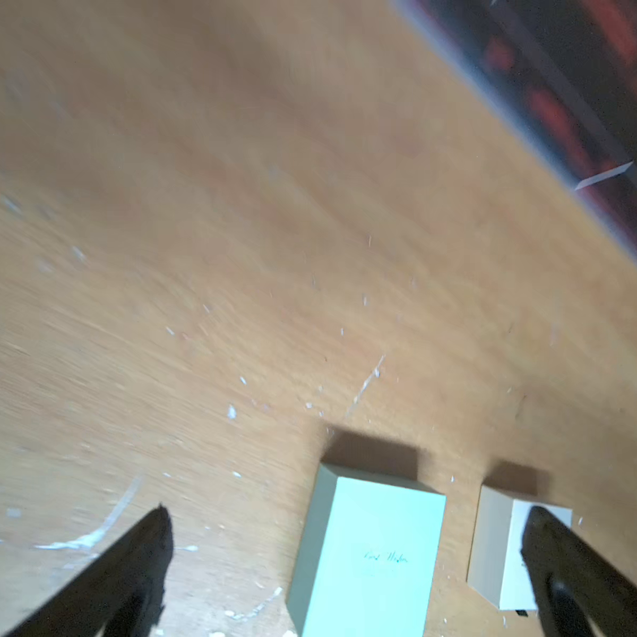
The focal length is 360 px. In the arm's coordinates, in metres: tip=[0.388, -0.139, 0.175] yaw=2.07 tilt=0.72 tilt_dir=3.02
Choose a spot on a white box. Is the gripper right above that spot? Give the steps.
White box: pixel (499, 578)
Going straight down, the gripper lands at: (222, 422)
Error right in the picture ≈ 0.213 m
Error up in the picture ≈ -0.127 m
Picture right, in the arm's axes = (cos(yaw), sin(yaw)) = (cos(2.07), sin(2.07)) = (-0.479, 0.878)
Picture up, in the arm's axes = (-sin(yaw), cos(yaw)) = (-0.878, -0.479)
Move = error right × picture right + error up × picture up = 0.213 × (-0.479, 0.878) + (-0.127) × (-0.878, -0.479) = (0.009, 0.248) m
New position = tip + move = (0.388, -0.139) + (0.009, 0.248) = (0.397, 0.109) m
Distance to move = √(0.009² + 0.248²) = 0.248 m
Lined up (within 0.02 m)? 0.248 ≥ 0.02, so no
